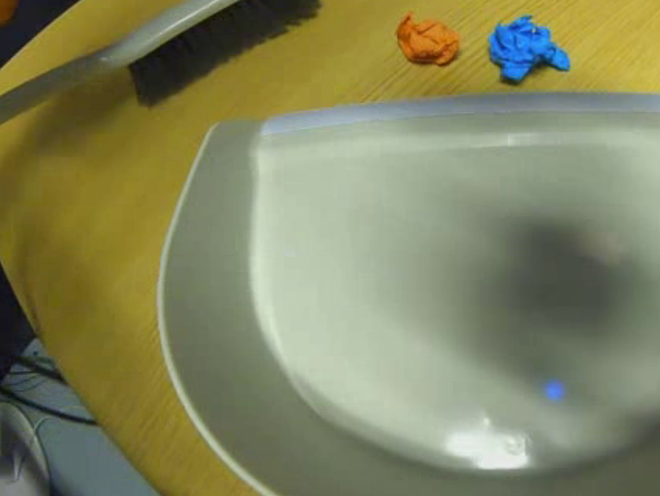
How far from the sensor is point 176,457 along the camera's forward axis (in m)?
0.209

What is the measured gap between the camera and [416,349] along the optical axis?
160 millimetres

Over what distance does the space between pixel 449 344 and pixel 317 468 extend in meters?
0.063

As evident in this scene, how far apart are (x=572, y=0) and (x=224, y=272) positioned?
11.64 inches

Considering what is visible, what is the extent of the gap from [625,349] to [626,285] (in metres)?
0.024

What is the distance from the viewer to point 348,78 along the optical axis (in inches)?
11.28

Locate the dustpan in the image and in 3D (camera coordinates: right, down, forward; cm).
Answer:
(508,285), at (5.9, 1.4, 15.6)

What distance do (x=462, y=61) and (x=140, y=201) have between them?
0.211m

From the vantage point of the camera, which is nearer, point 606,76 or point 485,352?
point 485,352

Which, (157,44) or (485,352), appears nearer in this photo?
(485,352)

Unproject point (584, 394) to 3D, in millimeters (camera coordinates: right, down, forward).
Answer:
(77, 53, 135)

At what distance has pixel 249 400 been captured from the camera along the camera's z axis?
5.94 inches

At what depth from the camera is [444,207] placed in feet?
0.555

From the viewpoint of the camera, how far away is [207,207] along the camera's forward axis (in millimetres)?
180

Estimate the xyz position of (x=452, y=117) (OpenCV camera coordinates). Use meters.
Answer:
(0.040, -0.052, 0.166)

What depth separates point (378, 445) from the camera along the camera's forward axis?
15.1cm

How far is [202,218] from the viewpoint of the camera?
0.178 metres

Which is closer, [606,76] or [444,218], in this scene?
[444,218]
